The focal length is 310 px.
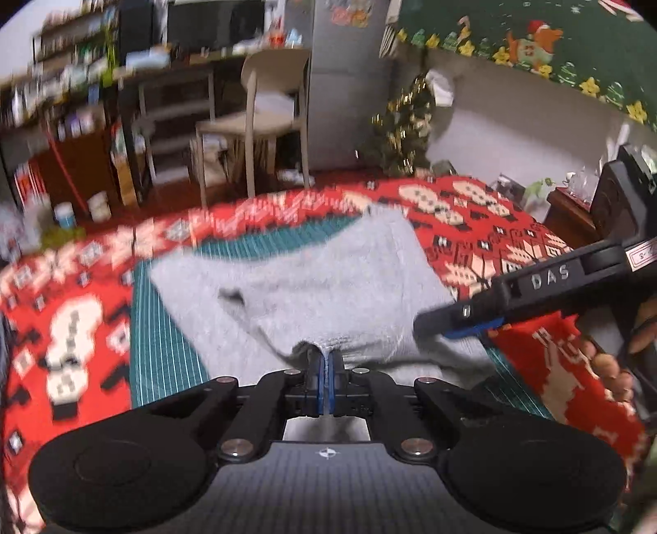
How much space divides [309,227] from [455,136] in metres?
1.332

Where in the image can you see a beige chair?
[263, 107]

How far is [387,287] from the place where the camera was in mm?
266

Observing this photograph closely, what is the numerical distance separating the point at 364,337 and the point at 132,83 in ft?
5.437

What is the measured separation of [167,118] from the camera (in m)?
1.419

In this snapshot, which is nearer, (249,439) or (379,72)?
(249,439)

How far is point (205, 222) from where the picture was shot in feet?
1.211

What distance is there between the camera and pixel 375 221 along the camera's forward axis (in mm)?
341

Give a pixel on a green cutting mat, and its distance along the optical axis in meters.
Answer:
(164,349), 0.220 meters

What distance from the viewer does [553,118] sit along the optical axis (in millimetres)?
787

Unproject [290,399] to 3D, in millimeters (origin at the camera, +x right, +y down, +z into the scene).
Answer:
(-12, 37, 96)

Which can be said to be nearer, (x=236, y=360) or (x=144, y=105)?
(x=236, y=360)

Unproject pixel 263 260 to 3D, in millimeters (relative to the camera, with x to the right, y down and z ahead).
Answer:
(-62, -26, 291)

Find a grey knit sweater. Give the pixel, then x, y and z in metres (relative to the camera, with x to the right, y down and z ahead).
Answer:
[329, 284], at (0.001, -0.002, 0.268)

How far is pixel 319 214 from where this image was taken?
0.396 metres

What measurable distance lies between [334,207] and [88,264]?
338 mm

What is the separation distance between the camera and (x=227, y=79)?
1.399m

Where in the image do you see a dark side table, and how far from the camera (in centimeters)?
(575, 214), 58.1 centimeters

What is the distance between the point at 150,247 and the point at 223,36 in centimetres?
182.4

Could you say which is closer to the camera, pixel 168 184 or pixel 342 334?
pixel 342 334

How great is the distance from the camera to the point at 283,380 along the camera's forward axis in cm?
10.2
